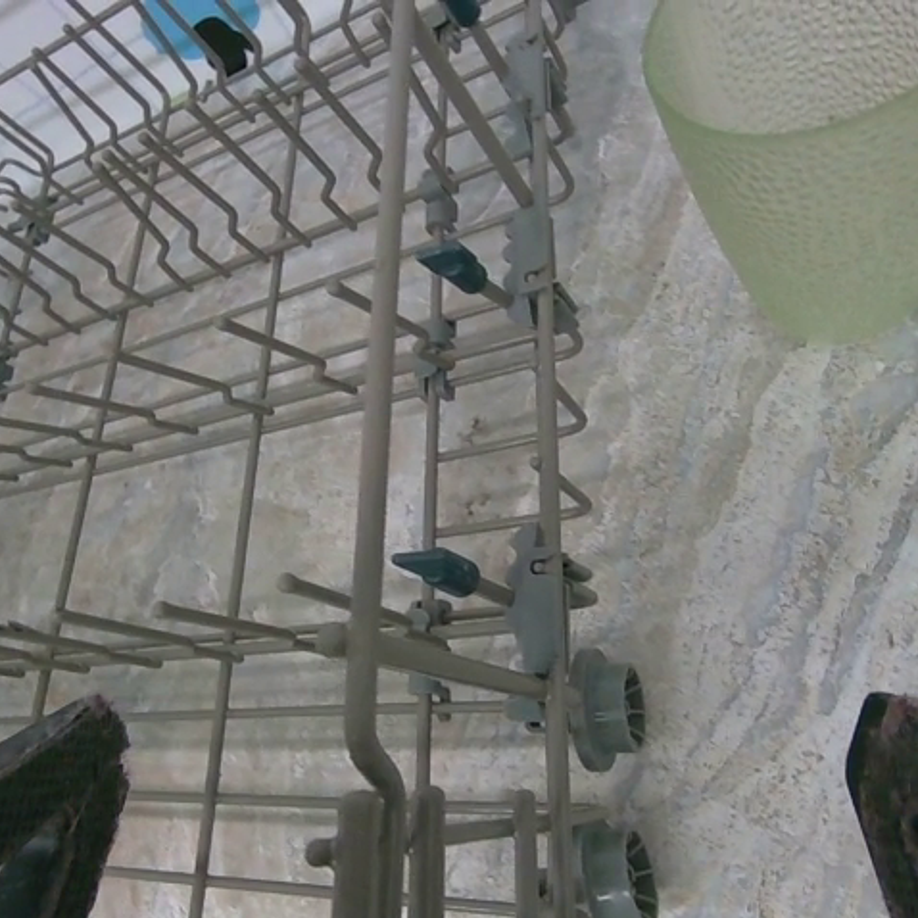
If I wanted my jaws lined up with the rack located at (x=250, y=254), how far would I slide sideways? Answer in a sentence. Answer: The side-to-side move that centers the gripper on the rack located at (x=250, y=254) is 12.7 cm to the left.
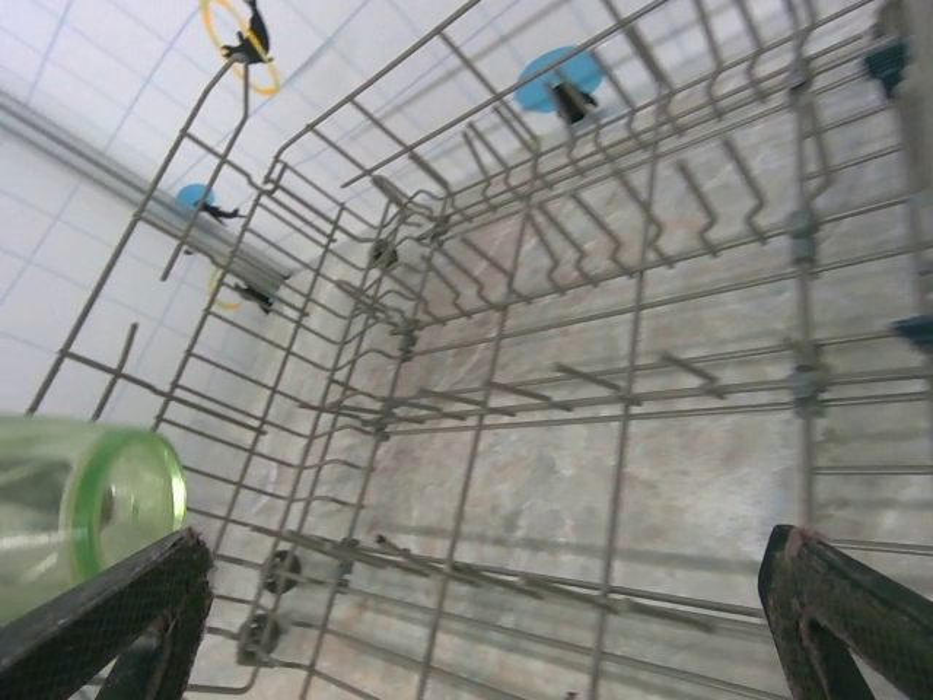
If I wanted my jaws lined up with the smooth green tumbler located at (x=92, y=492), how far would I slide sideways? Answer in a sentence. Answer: The side-to-side move that centers the gripper on the smooth green tumbler located at (x=92, y=492) is 12.8 cm to the left.
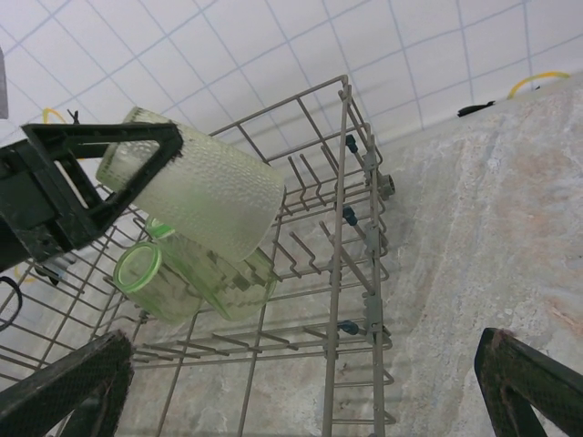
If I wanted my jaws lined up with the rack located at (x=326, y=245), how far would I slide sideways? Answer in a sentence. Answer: The side-to-side move that centers the gripper on the rack located at (x=326, y=245) is 3.5 cm to the right.
